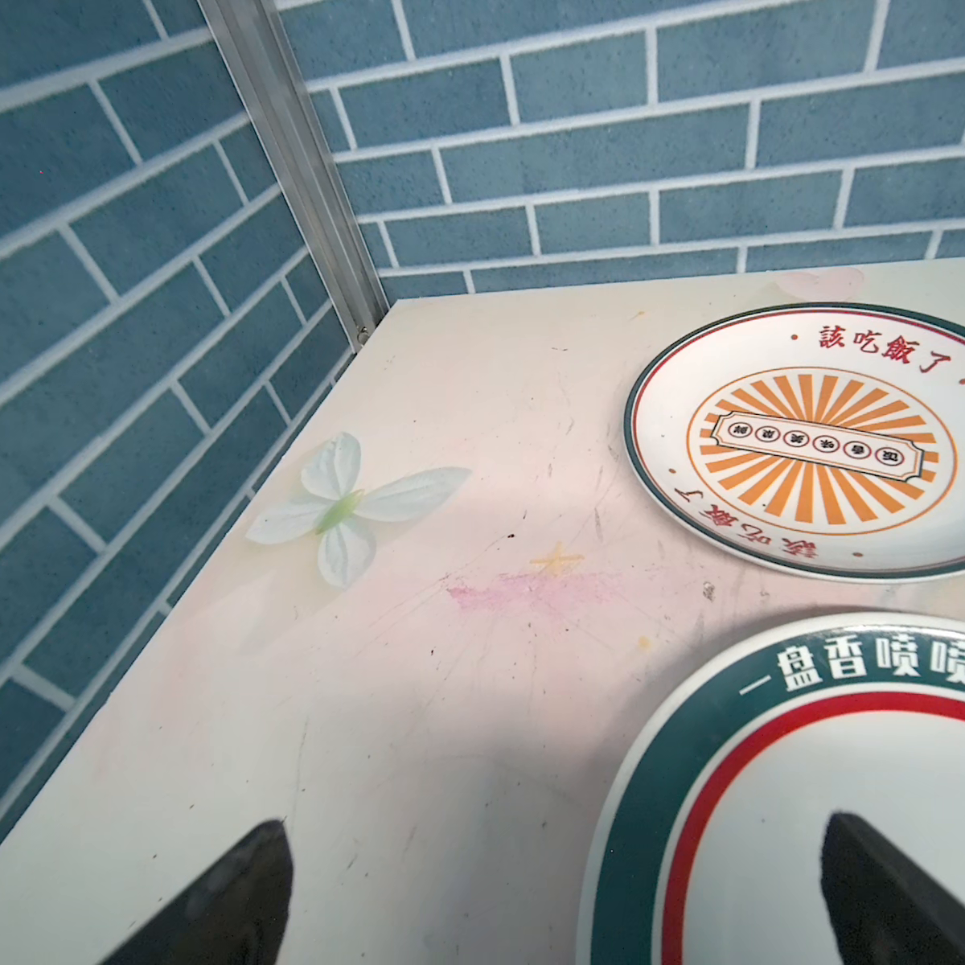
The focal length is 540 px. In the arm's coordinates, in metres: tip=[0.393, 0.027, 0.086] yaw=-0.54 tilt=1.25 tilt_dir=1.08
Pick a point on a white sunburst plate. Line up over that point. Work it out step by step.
White sunburst plate: at (856, 444)
Spot straight below the gripper: (582, 923)
Error right in the image ≈ 0.135 m
Error up in the image ≈ 0.170 m
Image right, in the arm's axes = (cos(yaw), sin(yaw)) = (cos(-0.54), sin(-0.54)) = (0.858, -0.514)
Image up, in the arm's axes = (-sin(yaw), cos(yaw)) = (0.514, 0.858)
Move = error right × image right + error up × image up = 0.135 × (0.858, -0.514) + 0.170 × (0.514, 0.858) = (0.203, 0.076) m
Target = tip + move = (0.393, 0.027) + (0.203, 0.076) = (0.596, 0.103) m
Distance to move = √(0.203² + 0.076²) = 0.217 m
Already lined up (within 0.02 m)? 0.217 ≥ 0.02, so no
